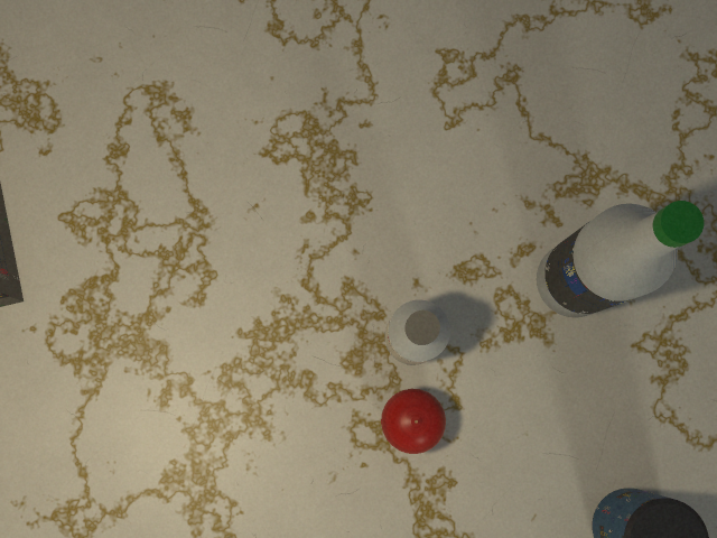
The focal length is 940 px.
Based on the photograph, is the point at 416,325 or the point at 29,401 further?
the point at 29,401

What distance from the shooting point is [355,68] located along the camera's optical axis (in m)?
0.969

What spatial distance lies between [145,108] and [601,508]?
0.600 metres

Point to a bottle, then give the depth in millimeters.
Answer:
[417,332], 815 millimeters

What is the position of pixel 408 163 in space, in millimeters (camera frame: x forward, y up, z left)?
(955, 108, -51)

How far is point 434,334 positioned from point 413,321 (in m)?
0.021

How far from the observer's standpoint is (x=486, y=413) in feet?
3.020

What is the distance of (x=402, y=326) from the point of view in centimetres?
83.3

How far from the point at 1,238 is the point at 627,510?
0.635 m

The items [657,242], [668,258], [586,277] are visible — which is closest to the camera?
[657,242]

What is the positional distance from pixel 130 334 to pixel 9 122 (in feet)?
0.826

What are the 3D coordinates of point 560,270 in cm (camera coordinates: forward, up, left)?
(83.8, -0.2, -18.1)

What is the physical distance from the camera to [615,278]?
0.738 metres

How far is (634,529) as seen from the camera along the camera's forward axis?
2.623 feet

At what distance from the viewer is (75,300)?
0.928 m

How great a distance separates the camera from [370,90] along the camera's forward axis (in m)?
0.966

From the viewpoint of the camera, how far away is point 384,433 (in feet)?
2.889

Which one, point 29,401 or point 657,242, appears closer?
point 657,242
